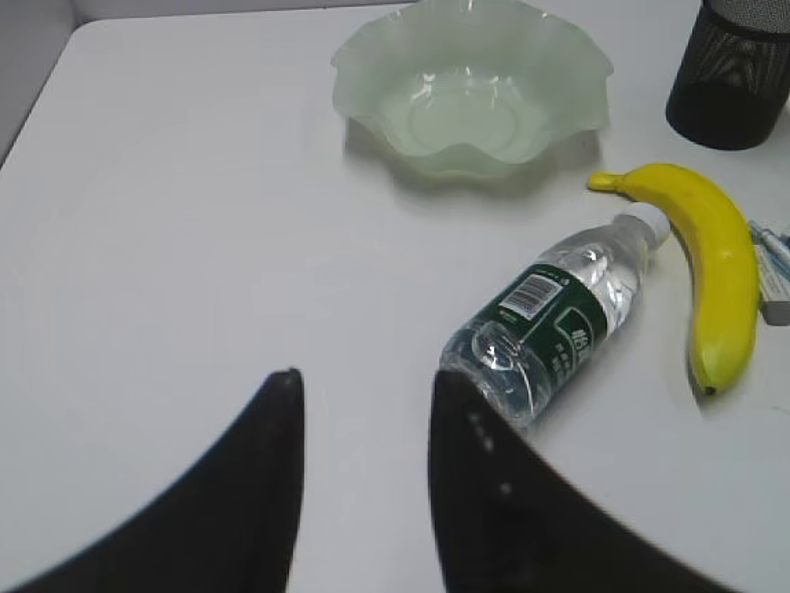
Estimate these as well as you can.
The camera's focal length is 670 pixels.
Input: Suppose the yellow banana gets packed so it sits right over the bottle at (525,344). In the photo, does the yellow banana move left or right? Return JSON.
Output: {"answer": "left"}
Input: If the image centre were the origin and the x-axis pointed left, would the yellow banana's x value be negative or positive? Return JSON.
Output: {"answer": "negative"}
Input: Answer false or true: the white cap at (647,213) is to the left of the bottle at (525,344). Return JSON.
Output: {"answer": "false"}
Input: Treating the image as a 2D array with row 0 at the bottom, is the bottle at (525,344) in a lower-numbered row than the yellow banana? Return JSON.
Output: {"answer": "yes"}
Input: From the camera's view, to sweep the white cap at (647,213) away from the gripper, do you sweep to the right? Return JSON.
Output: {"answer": "yes"}
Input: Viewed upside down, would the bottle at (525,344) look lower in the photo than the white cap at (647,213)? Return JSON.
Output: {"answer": "no"}
